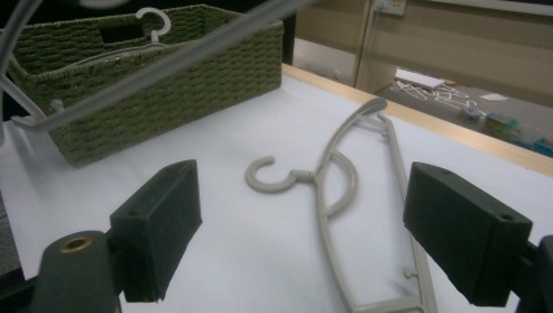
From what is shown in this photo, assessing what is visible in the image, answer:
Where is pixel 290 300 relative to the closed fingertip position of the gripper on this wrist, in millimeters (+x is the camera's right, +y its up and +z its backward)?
(3, -107, -115)

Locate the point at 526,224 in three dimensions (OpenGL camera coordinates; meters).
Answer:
(0.057, -0.015, -0.064)

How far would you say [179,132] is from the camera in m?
0.425

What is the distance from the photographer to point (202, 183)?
1.109ft

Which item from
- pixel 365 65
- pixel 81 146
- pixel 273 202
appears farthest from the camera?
pixel 365 65

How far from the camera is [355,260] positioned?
25.7 centimetres

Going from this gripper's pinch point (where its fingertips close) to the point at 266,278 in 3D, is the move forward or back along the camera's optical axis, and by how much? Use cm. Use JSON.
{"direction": "forward", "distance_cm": 13.1}

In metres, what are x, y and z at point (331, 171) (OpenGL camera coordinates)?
(0.071, -0.018, -0.355)

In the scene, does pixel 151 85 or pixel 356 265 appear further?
pixel 151 85

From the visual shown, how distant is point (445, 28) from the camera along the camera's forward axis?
4.598 feet

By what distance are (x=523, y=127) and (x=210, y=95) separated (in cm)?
197.5

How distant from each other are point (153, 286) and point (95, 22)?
60.3 cm

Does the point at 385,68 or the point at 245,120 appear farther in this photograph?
the point at 385,68

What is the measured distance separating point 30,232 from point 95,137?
0.126 m

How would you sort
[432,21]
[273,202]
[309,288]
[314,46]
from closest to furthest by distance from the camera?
[309,288] → [273,202] → [432,21] → [314,46]

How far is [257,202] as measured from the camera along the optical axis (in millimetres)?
313

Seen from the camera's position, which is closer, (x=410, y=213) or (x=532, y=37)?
(x=410, y=213)

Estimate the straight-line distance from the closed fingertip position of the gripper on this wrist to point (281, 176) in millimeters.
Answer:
236

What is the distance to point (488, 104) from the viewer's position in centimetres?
194.4

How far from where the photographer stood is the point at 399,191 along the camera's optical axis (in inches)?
12.99

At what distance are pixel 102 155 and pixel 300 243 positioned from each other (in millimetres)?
282

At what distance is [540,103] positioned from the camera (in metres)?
1.272

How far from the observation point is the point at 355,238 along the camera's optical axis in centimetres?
27.6

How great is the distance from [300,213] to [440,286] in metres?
0.139

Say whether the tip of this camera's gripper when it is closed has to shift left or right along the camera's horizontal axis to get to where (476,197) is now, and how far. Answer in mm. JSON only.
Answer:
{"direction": "right", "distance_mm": 43}

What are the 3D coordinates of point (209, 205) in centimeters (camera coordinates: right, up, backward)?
(-7.2, -5.2, -30.9)

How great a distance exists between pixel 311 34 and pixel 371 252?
199.3 centimetres
